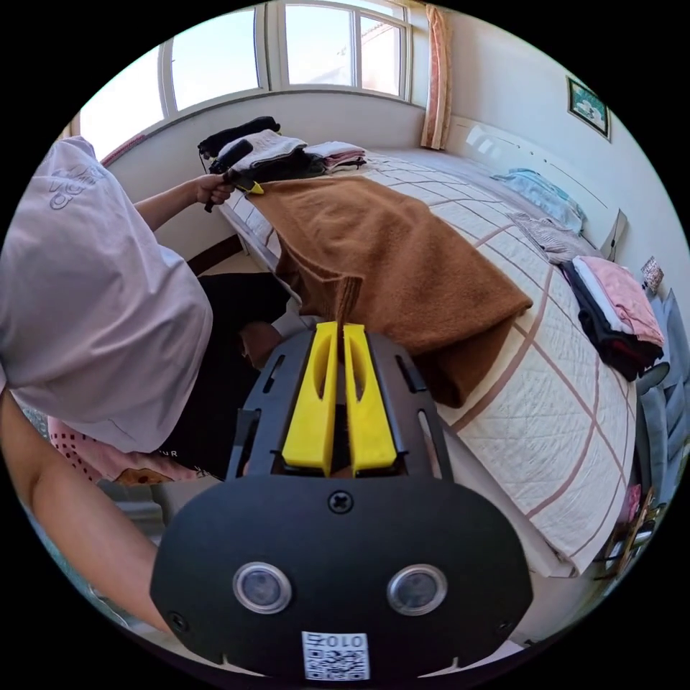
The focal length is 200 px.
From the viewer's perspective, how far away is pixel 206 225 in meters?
1.003

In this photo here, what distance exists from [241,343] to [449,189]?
0.872 meters

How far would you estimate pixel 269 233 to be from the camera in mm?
420

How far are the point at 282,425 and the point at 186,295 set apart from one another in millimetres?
315

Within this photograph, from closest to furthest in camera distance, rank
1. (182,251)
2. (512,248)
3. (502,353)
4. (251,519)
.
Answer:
1. (251,519)
2. (502,353)
3. (512,248)
4. (182,251)

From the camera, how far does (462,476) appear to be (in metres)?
0.231

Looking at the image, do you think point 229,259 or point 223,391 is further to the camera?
point 229,259

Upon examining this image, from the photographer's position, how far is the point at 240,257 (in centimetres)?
127.9

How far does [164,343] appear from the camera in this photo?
0.204m

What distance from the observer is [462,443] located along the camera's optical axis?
8.48 inches

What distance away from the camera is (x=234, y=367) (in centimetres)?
31.9

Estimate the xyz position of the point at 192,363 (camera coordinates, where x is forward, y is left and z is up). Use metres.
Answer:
(0.249, 0.227, -0.019)

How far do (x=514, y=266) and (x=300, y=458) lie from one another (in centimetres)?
48.7

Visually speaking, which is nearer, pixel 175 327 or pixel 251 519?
pixel 251 519

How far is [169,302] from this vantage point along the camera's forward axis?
8.65 inches

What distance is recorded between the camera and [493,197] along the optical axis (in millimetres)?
590

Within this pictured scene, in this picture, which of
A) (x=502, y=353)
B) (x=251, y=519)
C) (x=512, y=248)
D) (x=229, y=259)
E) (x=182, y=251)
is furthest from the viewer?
(x=229, y=259)

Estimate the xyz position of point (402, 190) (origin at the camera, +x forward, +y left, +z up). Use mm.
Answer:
(481, -175, 487)

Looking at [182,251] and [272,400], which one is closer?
[272,400]

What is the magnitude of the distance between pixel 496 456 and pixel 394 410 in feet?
0.722

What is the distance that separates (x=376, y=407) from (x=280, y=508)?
48mm

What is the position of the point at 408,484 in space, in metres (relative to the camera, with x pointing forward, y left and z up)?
(0.048, -0.018, -0.038)

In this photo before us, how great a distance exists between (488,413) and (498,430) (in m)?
0.025
